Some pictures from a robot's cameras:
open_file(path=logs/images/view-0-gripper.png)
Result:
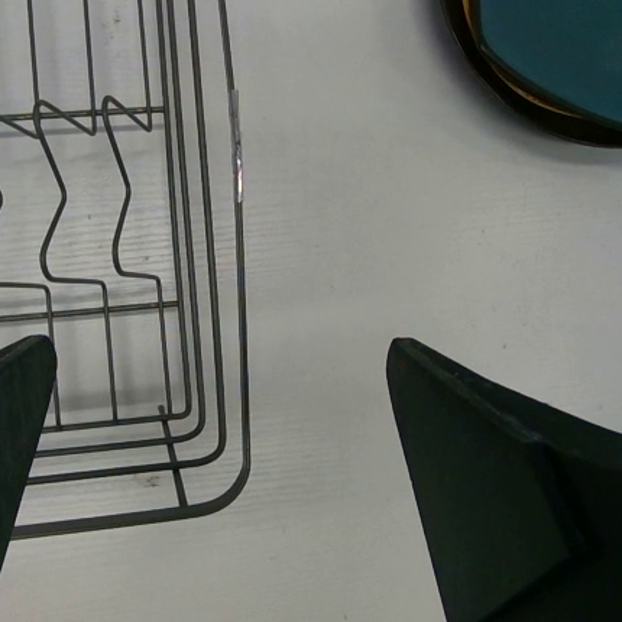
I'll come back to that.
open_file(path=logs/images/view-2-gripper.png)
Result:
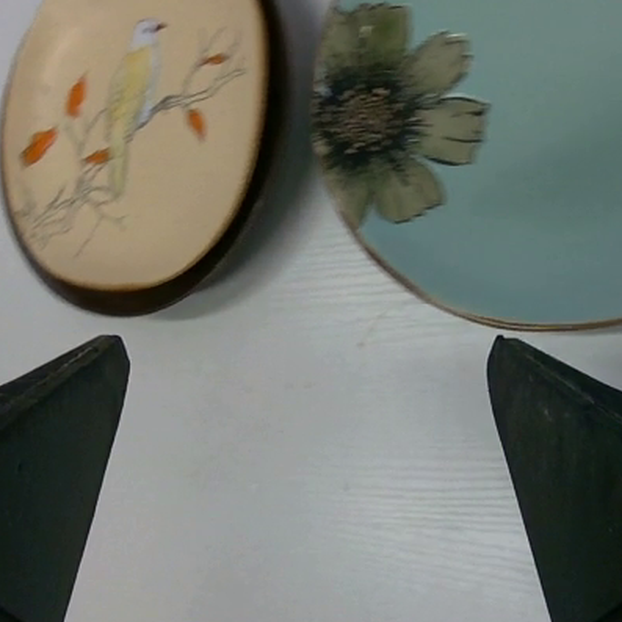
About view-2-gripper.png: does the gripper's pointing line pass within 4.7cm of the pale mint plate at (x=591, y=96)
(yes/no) No.
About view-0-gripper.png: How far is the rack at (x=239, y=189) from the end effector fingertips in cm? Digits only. 20.1
